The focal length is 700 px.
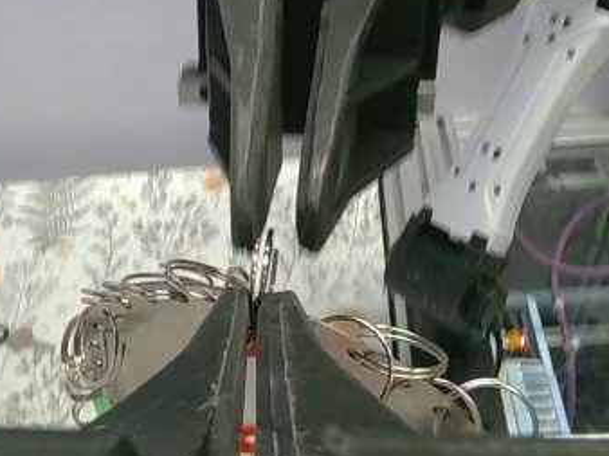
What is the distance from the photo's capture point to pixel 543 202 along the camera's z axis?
764mm

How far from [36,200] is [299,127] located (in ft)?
2.32

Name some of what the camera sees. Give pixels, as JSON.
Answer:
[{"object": "thin grey keyring", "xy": [265, 258]}]

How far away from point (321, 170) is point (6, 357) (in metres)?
0.63

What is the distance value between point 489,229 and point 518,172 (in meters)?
0.05

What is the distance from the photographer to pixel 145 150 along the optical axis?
2.935ft

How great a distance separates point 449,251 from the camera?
0.53 metres

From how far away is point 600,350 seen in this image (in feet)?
2.05

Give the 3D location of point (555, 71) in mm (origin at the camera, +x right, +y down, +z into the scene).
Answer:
(178, -111, 504)

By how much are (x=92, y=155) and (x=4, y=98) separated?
130 millimetres

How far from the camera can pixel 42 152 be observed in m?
0.90

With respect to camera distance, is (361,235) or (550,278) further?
(361,235)

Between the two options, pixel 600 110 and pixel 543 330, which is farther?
pixel 600 110

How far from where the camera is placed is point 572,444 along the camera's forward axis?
0.03m

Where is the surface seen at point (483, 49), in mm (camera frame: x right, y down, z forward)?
(204, -204, 809)

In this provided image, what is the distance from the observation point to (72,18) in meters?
0.76

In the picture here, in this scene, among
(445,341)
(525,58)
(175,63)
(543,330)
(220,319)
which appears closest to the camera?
(220,319)

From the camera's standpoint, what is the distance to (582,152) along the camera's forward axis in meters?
0.81
